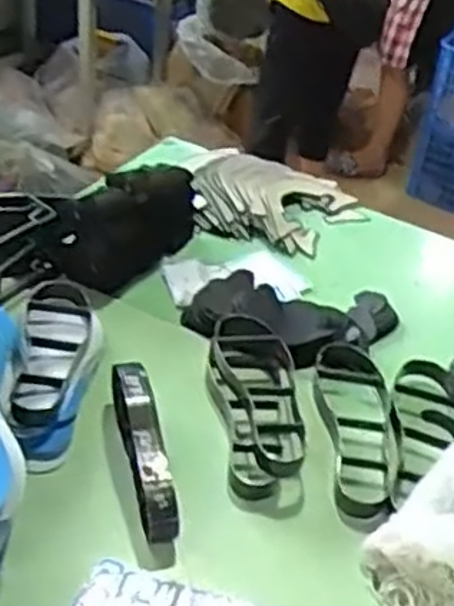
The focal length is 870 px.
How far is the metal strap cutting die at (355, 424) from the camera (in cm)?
114.4
